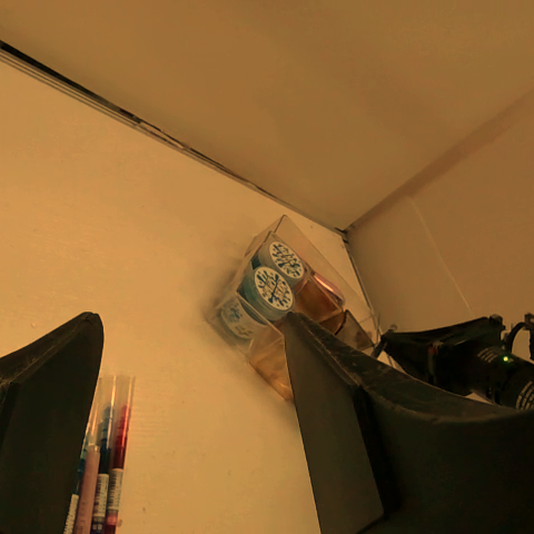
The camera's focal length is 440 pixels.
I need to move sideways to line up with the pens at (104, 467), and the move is 77 mm left.
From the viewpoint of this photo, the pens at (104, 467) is 341 mm away.
